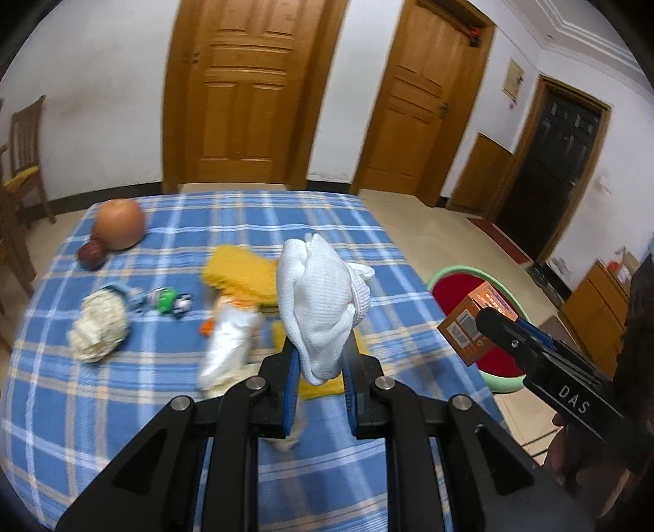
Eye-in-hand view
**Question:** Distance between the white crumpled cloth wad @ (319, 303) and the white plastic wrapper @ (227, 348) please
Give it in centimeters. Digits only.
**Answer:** 10.8

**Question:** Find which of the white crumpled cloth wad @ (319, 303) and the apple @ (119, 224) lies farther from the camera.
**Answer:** apple

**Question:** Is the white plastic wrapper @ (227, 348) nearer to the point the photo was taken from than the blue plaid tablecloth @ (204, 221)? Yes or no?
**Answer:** yes

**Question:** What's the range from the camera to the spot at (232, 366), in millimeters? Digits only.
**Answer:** 164

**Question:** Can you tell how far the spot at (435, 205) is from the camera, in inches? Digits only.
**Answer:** 88.9

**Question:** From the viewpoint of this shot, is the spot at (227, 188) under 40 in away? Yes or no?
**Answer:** no

